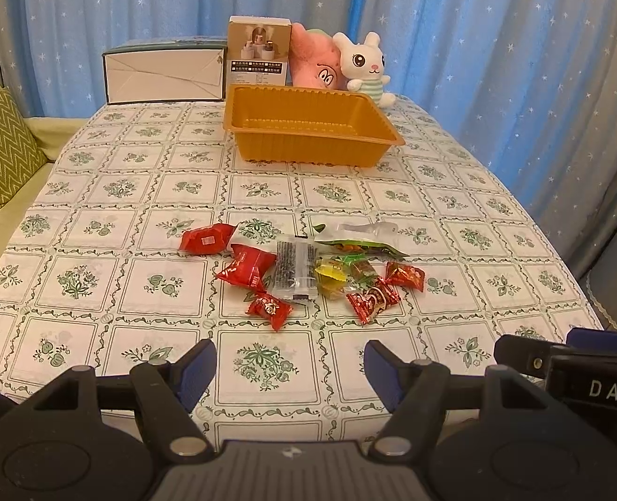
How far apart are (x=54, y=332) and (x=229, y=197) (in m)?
0.275

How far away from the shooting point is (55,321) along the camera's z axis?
0.273 metres

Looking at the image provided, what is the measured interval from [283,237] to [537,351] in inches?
12.14

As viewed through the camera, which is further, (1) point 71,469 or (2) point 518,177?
(2) point 518,177

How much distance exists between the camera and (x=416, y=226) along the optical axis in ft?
1.516

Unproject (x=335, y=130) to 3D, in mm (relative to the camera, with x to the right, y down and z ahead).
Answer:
(54, -229, 641)

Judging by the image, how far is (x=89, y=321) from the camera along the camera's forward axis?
0.929ft

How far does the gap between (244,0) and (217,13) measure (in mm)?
108

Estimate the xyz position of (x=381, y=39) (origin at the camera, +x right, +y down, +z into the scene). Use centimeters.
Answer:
(20.8, -58.2, 82.6)

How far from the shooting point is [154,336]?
0.288 metres

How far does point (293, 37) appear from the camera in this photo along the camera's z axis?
661mm

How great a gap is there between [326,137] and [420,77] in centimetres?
67.3

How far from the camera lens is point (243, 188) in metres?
0.472

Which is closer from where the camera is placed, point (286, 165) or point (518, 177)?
point (286, 165)

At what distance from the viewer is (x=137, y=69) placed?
61.4cm

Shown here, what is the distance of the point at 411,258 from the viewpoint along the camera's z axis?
16.23 inches

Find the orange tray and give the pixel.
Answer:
[314,131]
